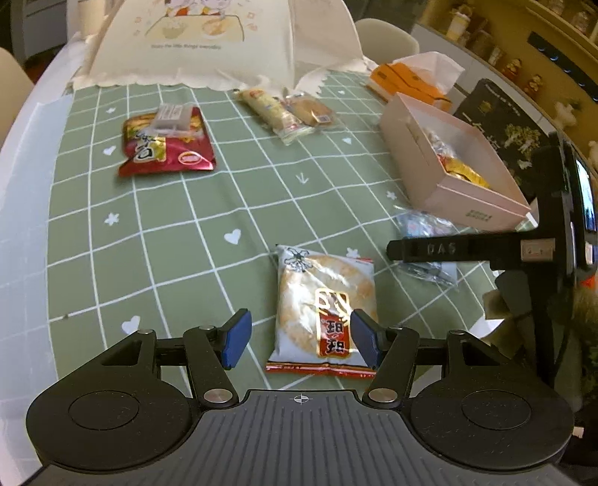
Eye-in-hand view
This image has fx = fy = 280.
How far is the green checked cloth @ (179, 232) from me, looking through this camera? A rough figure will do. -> The green checked cloth @ (179, 232) lies at roughly 0.21 m from the camera.
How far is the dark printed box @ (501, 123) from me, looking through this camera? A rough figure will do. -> The dark printed box @ (501, 123) lies at roughly 0.38 m from the camera.
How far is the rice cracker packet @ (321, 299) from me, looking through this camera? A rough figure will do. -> The rice cracker packet @ (321, 299) lies at roughly 0.19 m from the camera.
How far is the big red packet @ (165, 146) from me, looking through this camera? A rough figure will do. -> The big red packet @ (165, 146) lies at roughly 0.24 m from the camera.
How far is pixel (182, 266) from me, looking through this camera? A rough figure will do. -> Pixel (182, 266) lies at roughly 0.20 m from the camera.
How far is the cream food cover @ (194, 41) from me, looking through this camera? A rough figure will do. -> The cream food cover @ (194, 41) lies at roughly 0.33 m from the camera.
